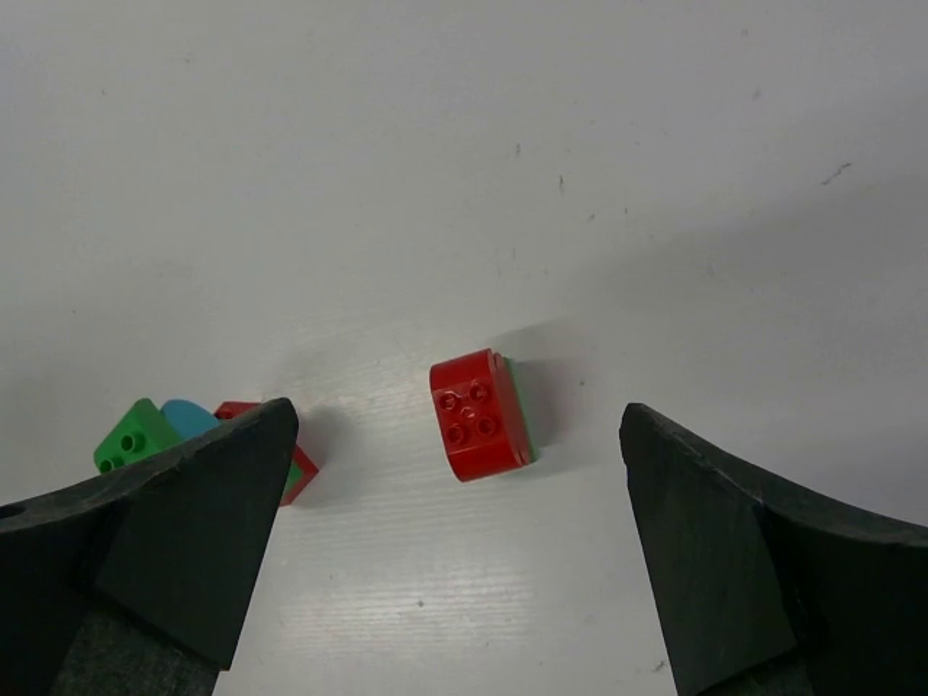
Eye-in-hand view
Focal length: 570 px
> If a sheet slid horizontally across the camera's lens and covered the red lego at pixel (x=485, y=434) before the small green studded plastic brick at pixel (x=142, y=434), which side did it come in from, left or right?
right
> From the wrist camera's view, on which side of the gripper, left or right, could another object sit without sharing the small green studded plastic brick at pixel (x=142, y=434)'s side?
right
